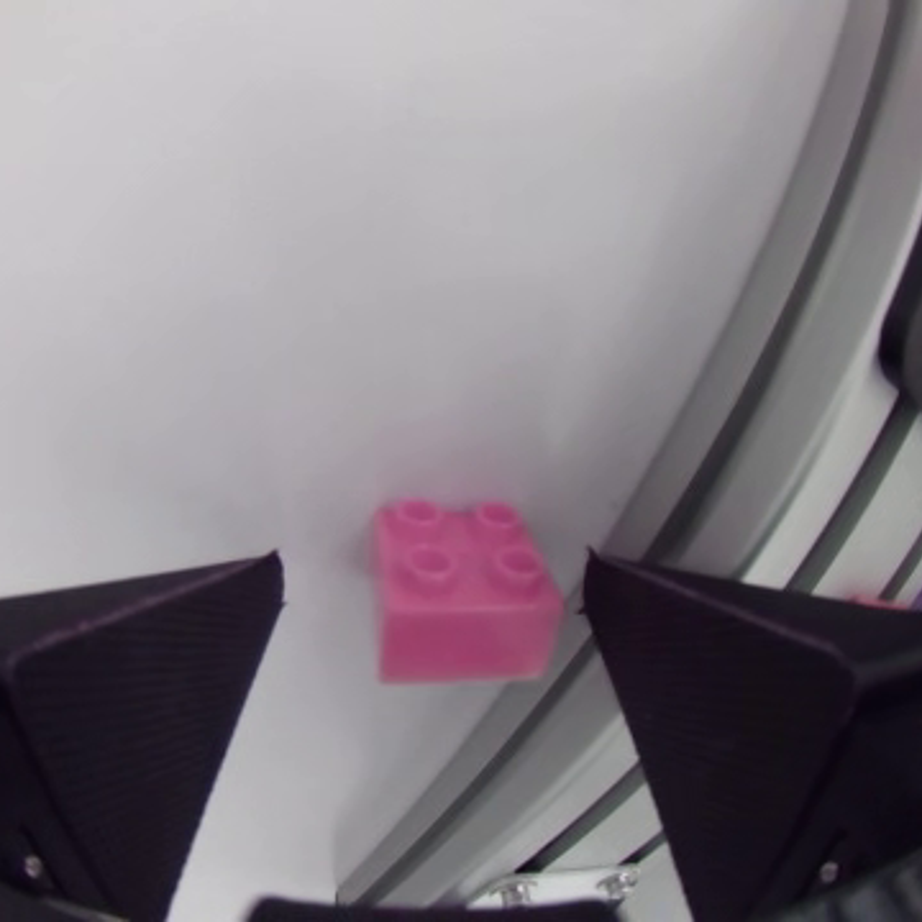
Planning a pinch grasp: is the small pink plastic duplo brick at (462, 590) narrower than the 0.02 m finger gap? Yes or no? no
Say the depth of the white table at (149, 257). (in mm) Roughly 93 mm.
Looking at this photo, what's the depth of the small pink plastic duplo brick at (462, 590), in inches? It's about 3.8 in away.
